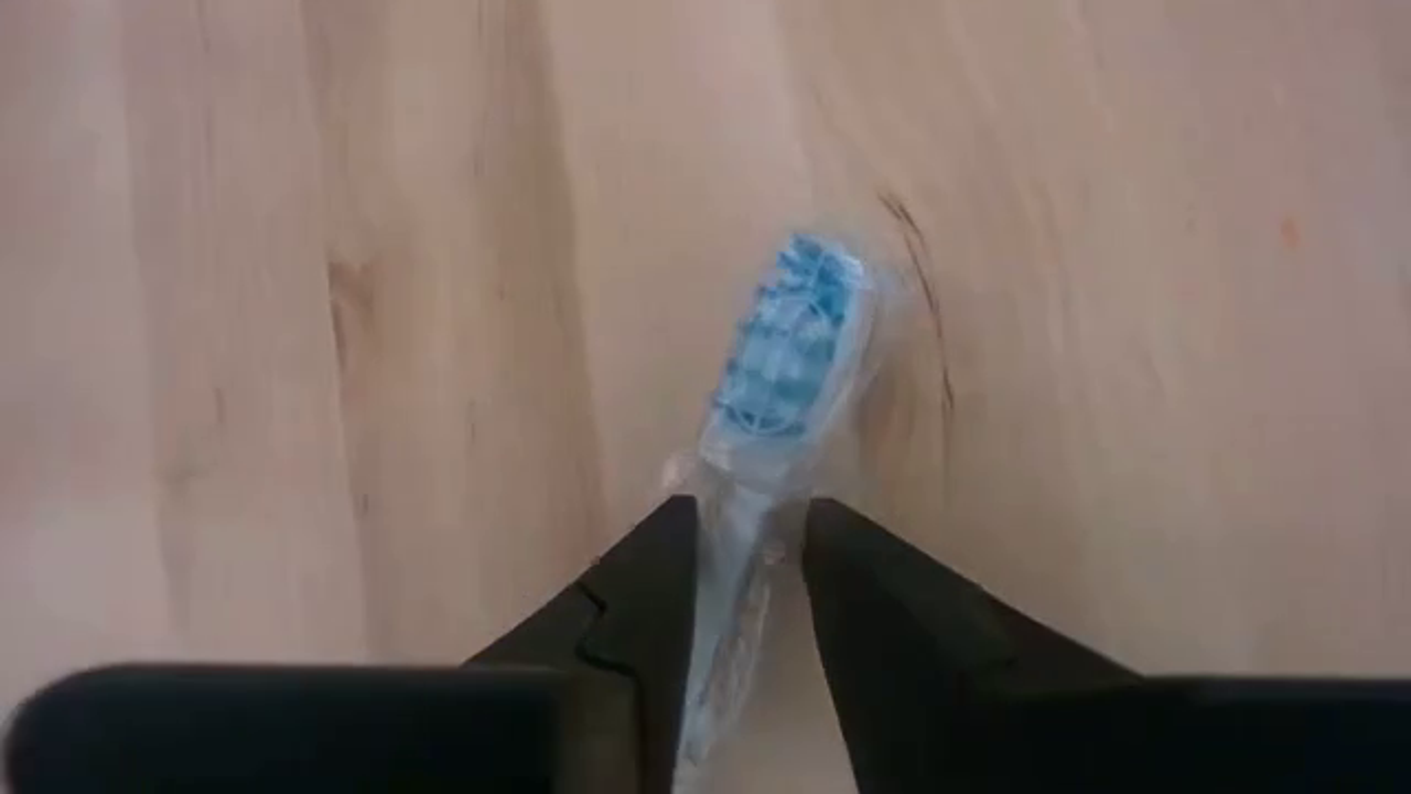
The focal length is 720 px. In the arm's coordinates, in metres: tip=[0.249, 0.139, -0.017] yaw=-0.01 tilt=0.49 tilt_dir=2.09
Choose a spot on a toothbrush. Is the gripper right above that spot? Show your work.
Toothbrush: pixel (777, 362)
Where the gripper would land: (769, 523)
Offset right in the image ≈ 0.004 m
Offset up in the image ≈ 0.023 m
Image right, in the arm's axes = (cos(yaw), sin(yaw)) = (cos(-0.01), sin(-0.01)) = (1.000, -0.010)
Image up, in the arm's axes = (-sin(yaw), cos(yaw)) = (0.010, 1.000)
Move = offset right · image right + offset up · image up = 0.004 · (1.000, -0.010) + 0.023 · (0.010, 1.000) = (0.004, 0.023) m
Goal = tip + move = (0.249, 0.139) + (0.004, 0.023) = (0.253, 0.162) m
Length of the move = √(0.004² + 0.023²) = 0.023 m
Lined up (within 0.02 m)? 0.023 ≥ 0.02, so no
